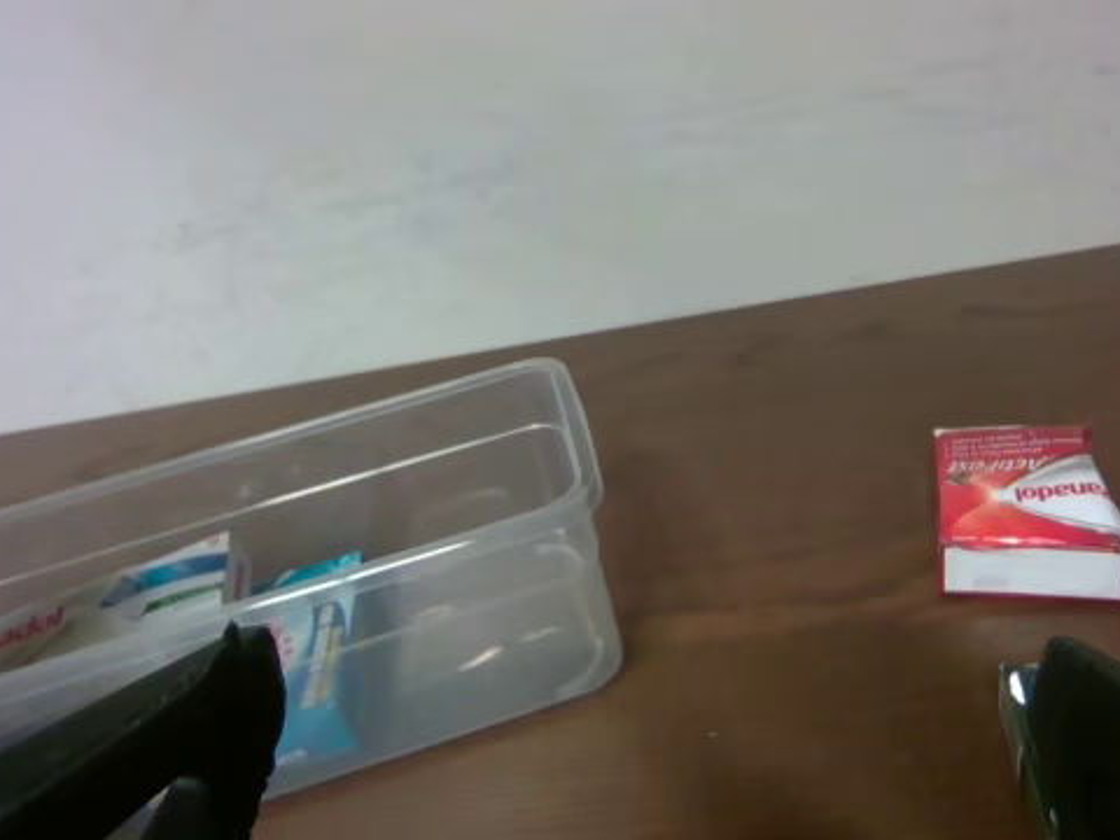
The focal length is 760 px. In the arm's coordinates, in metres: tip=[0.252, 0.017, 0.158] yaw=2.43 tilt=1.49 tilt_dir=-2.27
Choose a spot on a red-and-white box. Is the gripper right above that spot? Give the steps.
Red-and-white box: pixel (1032, 533)
Going straight down, the gripper lands: below the picture
Error right in the picture: about 0.117 m
Error up in the picture: about 0.169 m
Picture right, in the arm's axes = (cos(yaw), sin(yaw)) = (cos(2.43), sin(2.43)) = (-0.757, 0.653)
Picture up, in the arm's axes = (-sin(yaw), cos(yaw)) = (-0.653, -0.757)
Move = error right * picture right + error up * picture up = 0.117 * (-0.757, 0.653) + 0.169 * (-0.653, -0.757) = (-0.199, -0.052) m
Goal = tip + move = (0.252, 0.017) + (-0.199, -0.052) = (0.053, -0.035) m
Distance to move = sqrt((-0.199)^2 + (-0.052)^2) = 0.206 m
Lined up (within 0.02 m)? 0.206 >= 0.02, so no
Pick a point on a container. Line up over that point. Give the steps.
Container: pixel (437, 479)
Going straight down, the gripper lands: below the picture
Error right in the picture: about -0.140 m
Error up in the picture: about 0.248 m
Picture right, in the arm's axes = (cos(yaw), sin(yaw)) = (cos(2.43), sin(2.43)) = (-0.757, 0.653)
Picture up, in the arm's axes = (-sin(yaw), cos(yaw)) = (-0.653, -0.757)
Move = error right * picture right + error up * picture up = -0.140 * (-0.757, 0.653) + 0.248 * (-0.653, -0.757) = (-0.056, -0.279) m
Goal = tip + move = (0.252, 0.017) + (-0.056, -0.279) = (0.196, -0.262) m
Distance to move = sqrt((-0.056)^2 + (-0.279)^2) = 0.285 m
Already lined up (within 0.02 m)? 0.285 >= 0.02, so no
